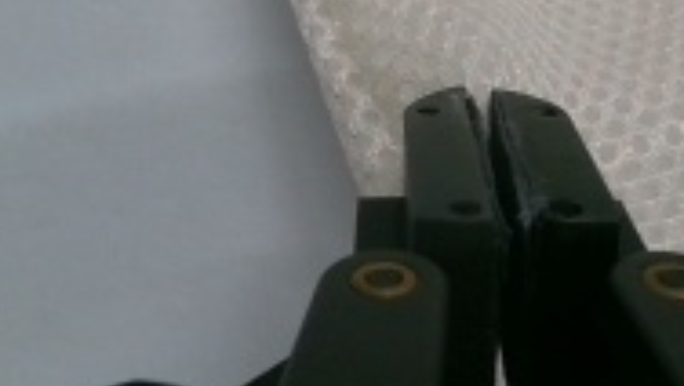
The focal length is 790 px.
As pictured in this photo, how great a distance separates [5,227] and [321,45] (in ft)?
0.185

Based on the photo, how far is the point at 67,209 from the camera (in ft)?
0.421

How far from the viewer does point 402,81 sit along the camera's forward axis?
5.01 inches

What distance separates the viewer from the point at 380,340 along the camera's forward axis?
66 millimetres

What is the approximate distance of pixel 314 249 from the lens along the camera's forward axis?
0.133 metres

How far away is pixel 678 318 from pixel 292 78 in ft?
0.280

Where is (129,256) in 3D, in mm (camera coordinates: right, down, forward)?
(-33, 10, 128)

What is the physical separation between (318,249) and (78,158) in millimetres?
42

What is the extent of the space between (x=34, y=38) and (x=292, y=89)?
4.4 cm

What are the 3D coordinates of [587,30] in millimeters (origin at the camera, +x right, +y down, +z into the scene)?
(49, -32, 153)

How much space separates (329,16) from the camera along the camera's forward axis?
5.11 inches

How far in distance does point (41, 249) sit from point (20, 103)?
2.5 centimetres

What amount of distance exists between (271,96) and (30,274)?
4.8 centimetres

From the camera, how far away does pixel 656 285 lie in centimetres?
7.1

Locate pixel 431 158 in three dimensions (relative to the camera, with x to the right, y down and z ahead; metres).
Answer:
(0.011, -0.004, 0.092)

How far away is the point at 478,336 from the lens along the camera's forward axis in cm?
8.0

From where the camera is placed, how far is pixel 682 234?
0.132 metres

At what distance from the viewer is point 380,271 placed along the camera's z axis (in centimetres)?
7.6
